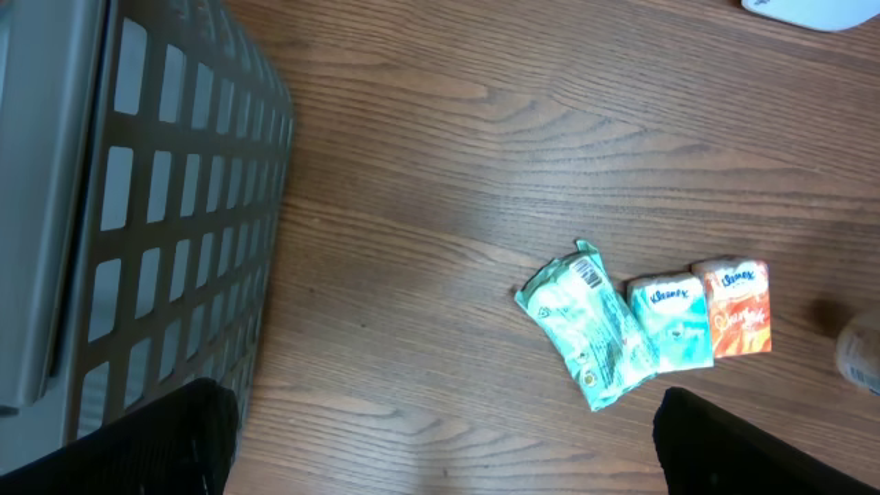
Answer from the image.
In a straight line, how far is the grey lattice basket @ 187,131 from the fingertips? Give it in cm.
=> Distance from the fingertips to the grey lattice basket: 14.5 cm.
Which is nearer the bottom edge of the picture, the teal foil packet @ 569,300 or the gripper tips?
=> The gripper tips are closer to the bottom edge than the teal foil packet @ 569,300.
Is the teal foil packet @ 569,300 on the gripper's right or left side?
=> Horizontally, the teal foil packet @ 569,300 is offset from the gripper to the right.
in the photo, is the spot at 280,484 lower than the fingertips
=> Yes.
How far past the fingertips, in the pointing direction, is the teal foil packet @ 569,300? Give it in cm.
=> The approach depth from the fingertips to the teal foil packet @ 569,300 is about 23.3 cm.
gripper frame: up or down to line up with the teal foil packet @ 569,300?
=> In the gripper's frame, the vertical direction toward the teal foil packet @ 569,300 is down.
